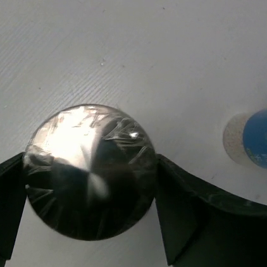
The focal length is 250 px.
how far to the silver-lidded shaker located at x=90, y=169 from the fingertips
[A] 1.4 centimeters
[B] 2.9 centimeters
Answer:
B
